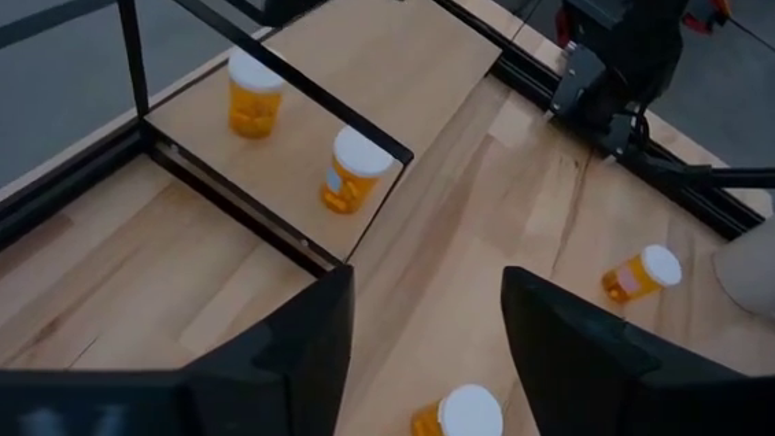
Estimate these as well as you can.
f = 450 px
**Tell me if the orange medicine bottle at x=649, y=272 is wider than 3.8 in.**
No

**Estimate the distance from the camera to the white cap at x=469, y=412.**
The z-distance from the camera to the white cap at x=469, y=412 is 11.8 in.

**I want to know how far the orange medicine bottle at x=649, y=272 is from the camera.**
Measured from the camera, the orange medicine bottle at x=649, y=272 is 17.6 in away.

